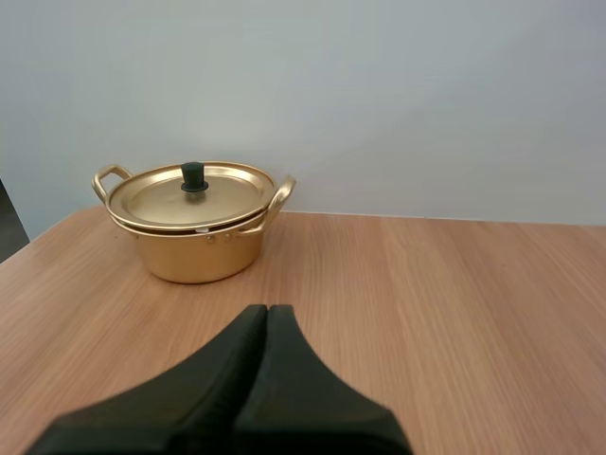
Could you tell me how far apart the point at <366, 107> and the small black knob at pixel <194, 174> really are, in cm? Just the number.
21.1
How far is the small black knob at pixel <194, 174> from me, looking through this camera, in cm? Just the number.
36.3
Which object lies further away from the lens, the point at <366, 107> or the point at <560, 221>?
point at <560, 221>
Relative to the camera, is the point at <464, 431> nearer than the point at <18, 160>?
yes
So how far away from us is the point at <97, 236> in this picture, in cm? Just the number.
44.7
